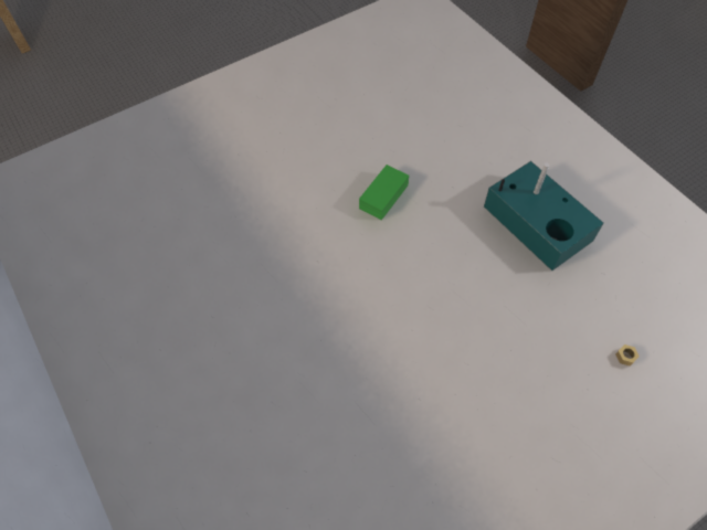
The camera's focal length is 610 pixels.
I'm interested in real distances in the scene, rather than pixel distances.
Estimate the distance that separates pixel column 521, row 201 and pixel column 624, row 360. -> 21.6 centimetres
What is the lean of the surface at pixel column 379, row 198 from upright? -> 90 degrees
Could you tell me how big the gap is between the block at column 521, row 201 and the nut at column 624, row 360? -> 11.6 centimetres
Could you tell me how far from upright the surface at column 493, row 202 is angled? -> 0 degrees
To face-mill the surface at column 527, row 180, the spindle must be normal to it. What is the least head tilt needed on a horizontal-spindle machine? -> 90 degrees
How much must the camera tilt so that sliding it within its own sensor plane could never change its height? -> 31 degrees
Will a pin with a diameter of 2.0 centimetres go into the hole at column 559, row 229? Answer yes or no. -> yes
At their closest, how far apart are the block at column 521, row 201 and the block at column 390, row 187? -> 10.1 centimetres
